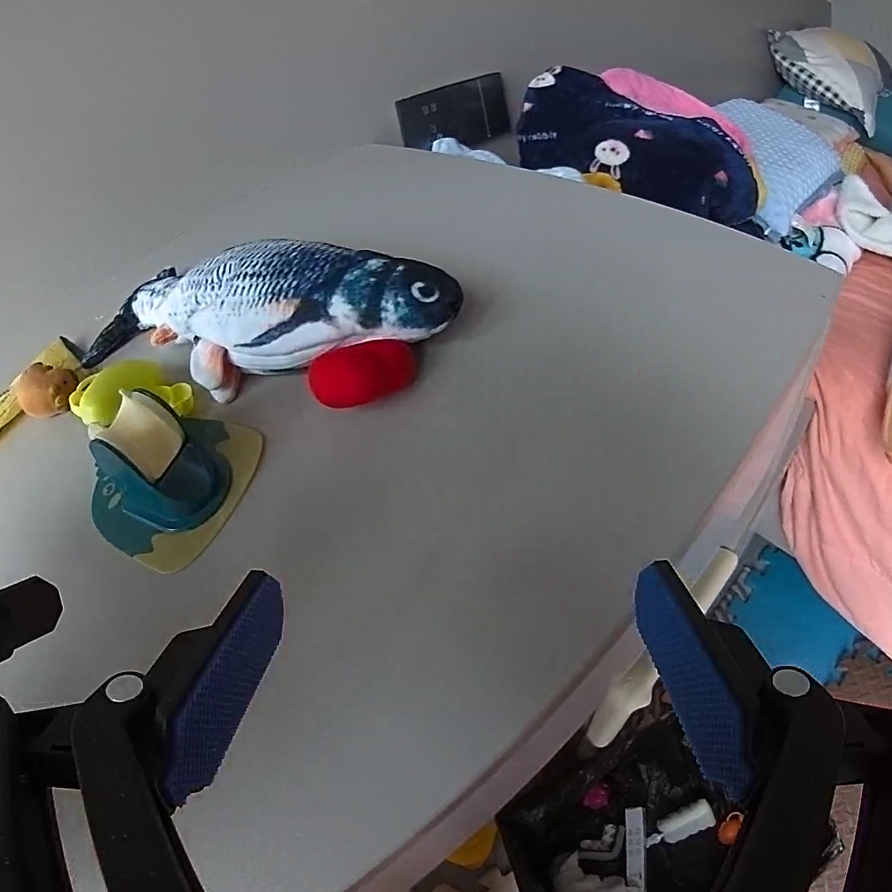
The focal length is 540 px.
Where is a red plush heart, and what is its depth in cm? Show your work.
Location: (352, 375)
Edges: (308, 385), (415, 362)
Span in the image = √((415 - 308)² + (385 - 362)²) = 109 px
Physical span ≈ 4.7 cm
Depth = focal length · physical span / span in the image = 540 · 4.7 / 109 = 23.3 cm
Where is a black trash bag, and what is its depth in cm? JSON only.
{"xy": [642, 761], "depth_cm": 67.1}
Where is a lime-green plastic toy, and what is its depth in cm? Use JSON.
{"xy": [97, 395], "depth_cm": 23.2}
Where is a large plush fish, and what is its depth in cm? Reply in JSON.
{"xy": [264, 307], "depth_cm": 24.1}
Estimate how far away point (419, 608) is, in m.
0.174
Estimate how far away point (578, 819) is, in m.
0.632
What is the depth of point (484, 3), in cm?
52.5
